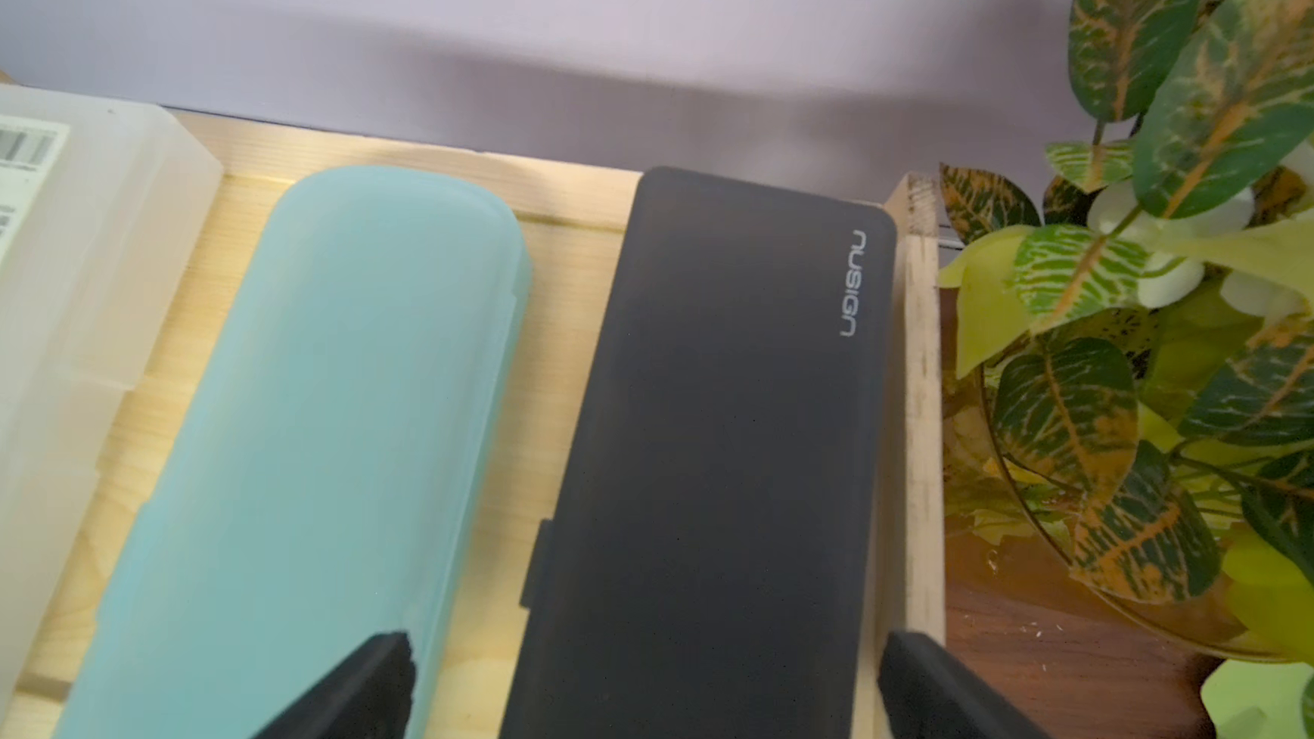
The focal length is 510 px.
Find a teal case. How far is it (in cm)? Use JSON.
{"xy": [298, 538], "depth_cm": 13.0}
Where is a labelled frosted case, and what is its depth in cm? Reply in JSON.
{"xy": [46, 197], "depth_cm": 14.6}
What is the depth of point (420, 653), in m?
0.12
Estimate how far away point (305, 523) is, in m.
0.13
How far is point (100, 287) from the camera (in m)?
0.14
